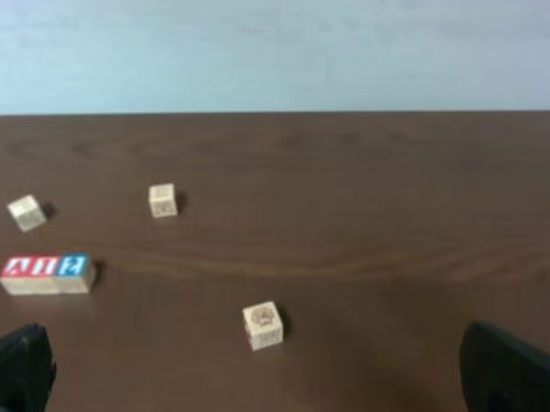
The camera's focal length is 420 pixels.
<question>From this vantage point, how far off is the surface at (44, 399) in cm?</question>
<answer>9.5 cm</answer>
<question>Is the surface at (457, 295) or the surface at (273, 204) the nearer one?</question>
<answer>the surface at (457, 295)</answer>
<question>What's the range from the camera to the surface at (385, 272) in cm?</question>
<answer>47.0 cm</answer>
<question>Am I right that the surface at (55, 126) is closer to the camera than the surface at (181, 365), or not?</question>
<answer>no</answer>
<question>Checking: how far is the surface at (35, 3) from my camera right now in cm?</question>
<answer>62.7 cm</answer>
<question>Find the real distance, not the image one, between the surface at (55, 126) and the surface at (181, 365). (Unit: cm)</question>
<answer>50.2 cm</answer>
<question>How far is the surface at (44, 399) away from the surface at (273, 204) in cm?</question>
<answer>45.9 cm</answer>
<question>I want to know how far the surface at (385, 272) is from the surface at (457, 295). (Unit: cm)</question>
<answer>7.4 cm</answer>
